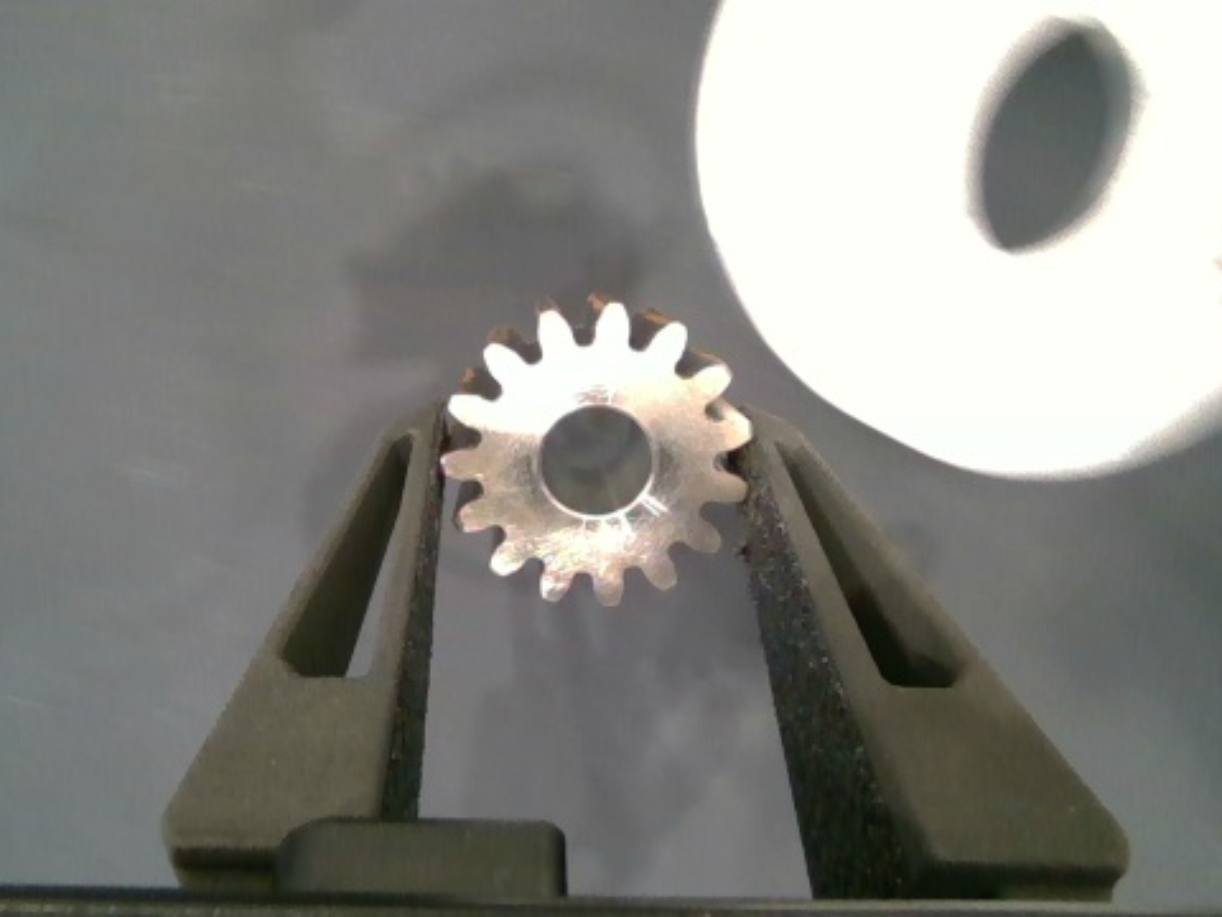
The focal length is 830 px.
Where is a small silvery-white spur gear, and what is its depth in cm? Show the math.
Location: (622, 385)
Endpoints: (585, 574), (609, 303)
Size in the image = √((609 - 585)² + (574 - 303)²) = 272 px
Real size ≈ 3.7 cm
Distance from the camera = focal length × real size / size in the image = 830 × 3.7 / 272 = 11.3 cm
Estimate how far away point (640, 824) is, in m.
0.213
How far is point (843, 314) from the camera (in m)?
0.180
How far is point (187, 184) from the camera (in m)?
0.170
